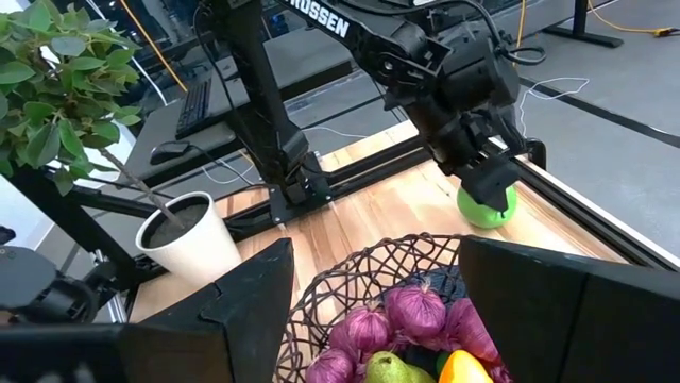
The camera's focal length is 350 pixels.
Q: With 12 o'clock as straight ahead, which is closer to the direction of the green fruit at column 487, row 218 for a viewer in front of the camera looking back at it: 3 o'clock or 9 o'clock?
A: 9 o'clock
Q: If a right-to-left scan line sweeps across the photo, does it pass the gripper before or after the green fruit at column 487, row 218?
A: after
